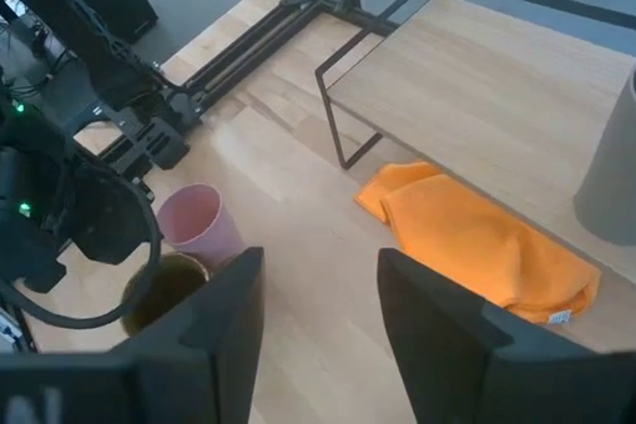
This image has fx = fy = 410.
- How far are the tips of the gripper jaws from the pink cup?
- 0.416 meters
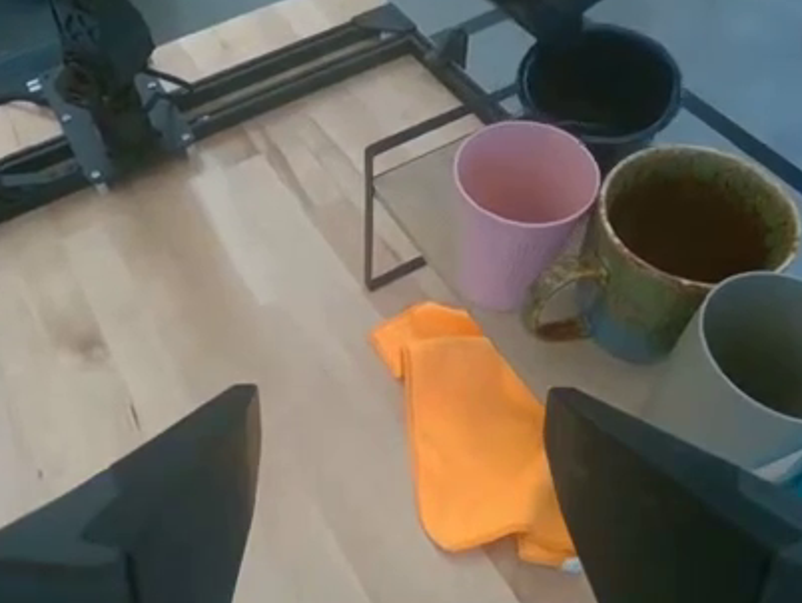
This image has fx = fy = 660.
- How far are the tips of the gripper jaws from the mug at pixel (695,222)?
- 0.353 meters
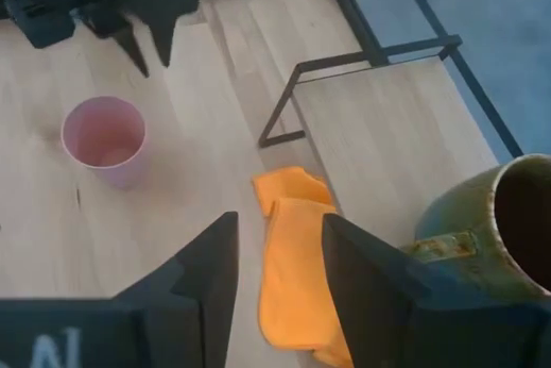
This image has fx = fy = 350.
- How far are the tips of the gripper jaws from the mug at pixel (527,236)?
- 0.279 meters
